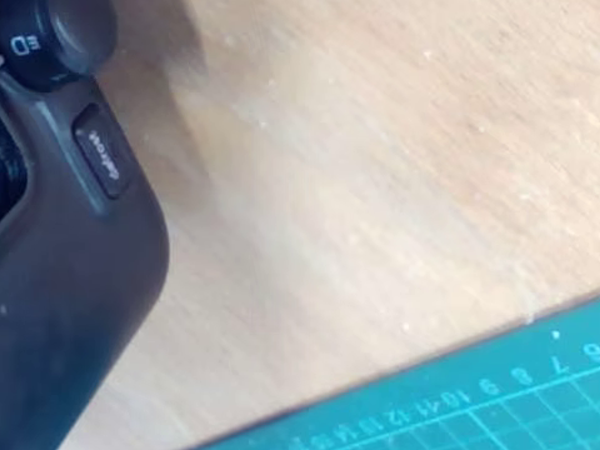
Question: How far into the scene is the spot at x=168, y=133, counting from the camera?
1. 67.3 centimeters
2. 18.3 centimeters
3. 35.1 centimeters
Answer: 3

Question: How far does the spot at x=568, y=38 lie from the point of view of this shot?
1. 47.0 centimeters
2. 77.8 centimeters
3. 128.7 centimeters
4. 28.4 centimeters
Answer: 4

Question: In this picture, how far from the camera is the spot at x=211, y=445?
1. 45.3 centimeters
2. 91.2 centimeters
Answer: 1

Question: From this vantage point, how far off is the spot at x=65, y=405?
1. 14.6 centimeters
2. 27.2 centimeters
3. 7.8 centimeters
Answer: 2

